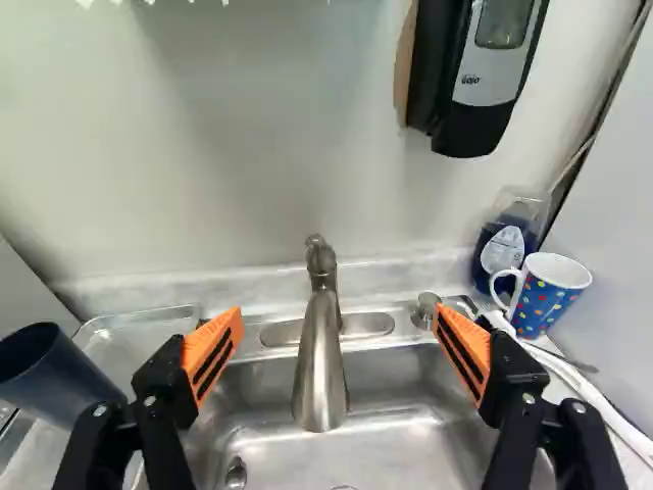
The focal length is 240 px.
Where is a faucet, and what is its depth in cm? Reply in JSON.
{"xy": [320, 400], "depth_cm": 20.5}
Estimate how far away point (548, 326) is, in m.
0.416
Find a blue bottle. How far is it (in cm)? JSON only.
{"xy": [511, 235], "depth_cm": 41.8}
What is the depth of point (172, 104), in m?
0.335
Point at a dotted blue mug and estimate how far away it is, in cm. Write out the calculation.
Position in the image: (552, 280)
Edge pixels: (524, 261), (561, 314)
Apparent size = sqrt((561 - 524)**2 + (314 - 261)**2) = 65 px
Physical size ~ 10.2 cm
Distance = focal length * physical size / apparent size = 240 * 10.2 / 65 = 37.7 cm
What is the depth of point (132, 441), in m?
0.104
